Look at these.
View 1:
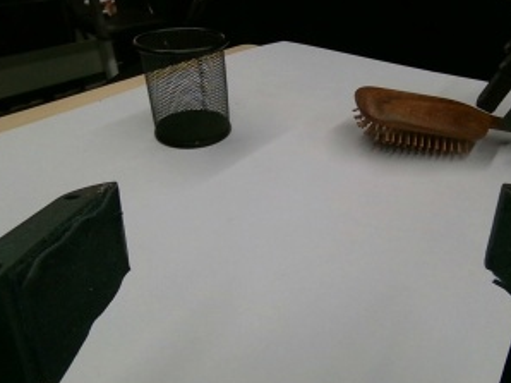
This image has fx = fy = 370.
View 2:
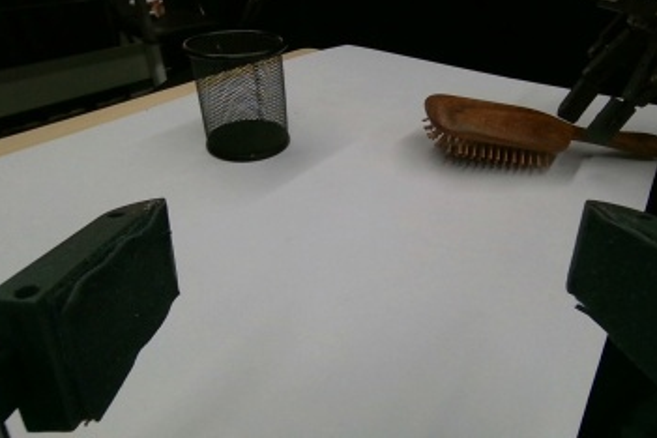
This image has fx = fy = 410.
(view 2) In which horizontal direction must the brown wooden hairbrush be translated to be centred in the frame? left
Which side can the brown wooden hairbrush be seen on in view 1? right
